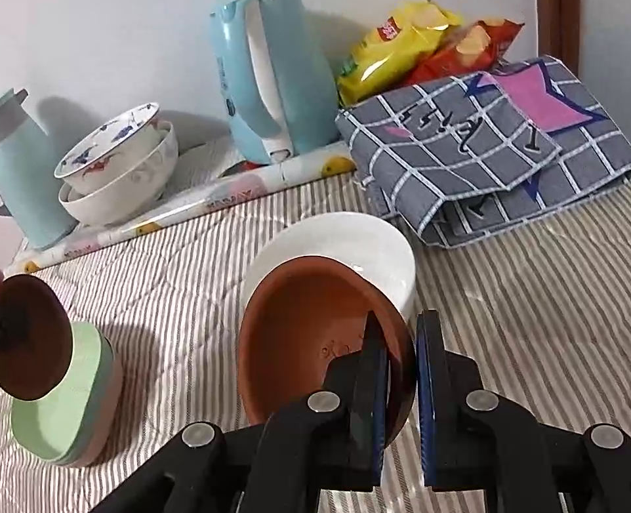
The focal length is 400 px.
Estimate the camera's range to the terracotta bowl at (309, 337). I need it in cm. Just the number.
14.1

Who is nearer to the camera, the surface at (415, 137) or the surface at (488, 353)?
surface at (488, 353)

How far from the camera would you say the surface at (111, 43) is, in cm? Just the number.
48.9

